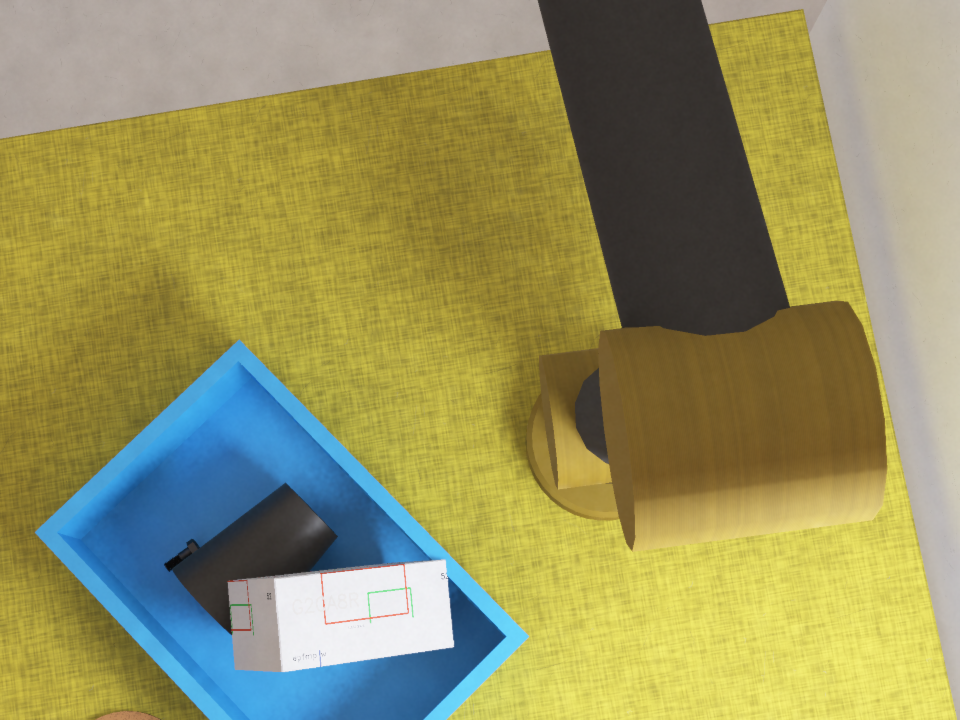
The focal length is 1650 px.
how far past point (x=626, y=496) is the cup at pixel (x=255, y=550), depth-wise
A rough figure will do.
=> About 0.5 m
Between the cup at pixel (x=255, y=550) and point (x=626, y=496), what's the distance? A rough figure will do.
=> About 0.6 m
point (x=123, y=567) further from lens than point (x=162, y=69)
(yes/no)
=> No
